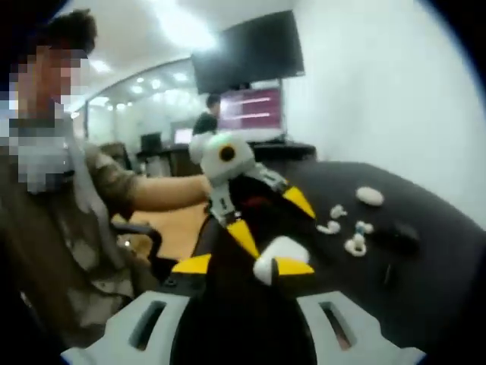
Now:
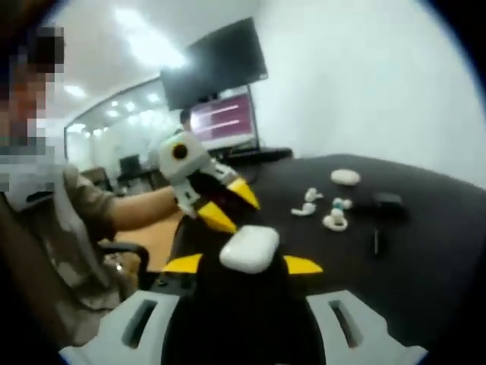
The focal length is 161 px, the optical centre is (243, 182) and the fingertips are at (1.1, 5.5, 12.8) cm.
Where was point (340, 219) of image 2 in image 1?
[360, 244]
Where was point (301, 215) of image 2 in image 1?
[326, 233]
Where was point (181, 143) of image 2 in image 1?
[229, 145]
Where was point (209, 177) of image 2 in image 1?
[256, 181]
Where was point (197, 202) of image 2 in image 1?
[231, 215]
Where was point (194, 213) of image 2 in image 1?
[224, 224]
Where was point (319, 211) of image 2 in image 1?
[342, 231]
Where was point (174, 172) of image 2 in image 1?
[217, 173]
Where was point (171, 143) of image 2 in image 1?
[219, 144]
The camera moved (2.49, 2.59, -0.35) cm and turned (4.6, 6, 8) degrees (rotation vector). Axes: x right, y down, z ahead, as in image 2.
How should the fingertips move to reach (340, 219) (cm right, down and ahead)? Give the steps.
Match in image 1: (360, 244)
Lens distortion: too large to triangulate
Estimated depth ≈ 15.5 cm
Right of the camera ≈ 11.0 cm
Down from the camera ≈ 4.2 cm
From the fingertips = (right, down, depth) − fingertips = (11.0, 4.2, 15.5) − (1.1, 5.5, 12.8) = (9.9, -1.3, 2.7) cm
Between the fingers? no
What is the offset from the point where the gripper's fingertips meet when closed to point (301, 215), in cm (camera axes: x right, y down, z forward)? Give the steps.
Match in image 1: (326, 233)
Lens distortion: too large to triangulate
Estimated depth ≈ 20.1 cm
Right of the camera ≈ 7.8 cm
Down from the camera ≈ 4.4 cm
From the fingertips = (right, down, depth) − fingertips = (7.8, 4.4, 20.1) − (1.1, 5.5, 12.8) = (6.7, -1.1, 7.3) cm
Between the fingers? no
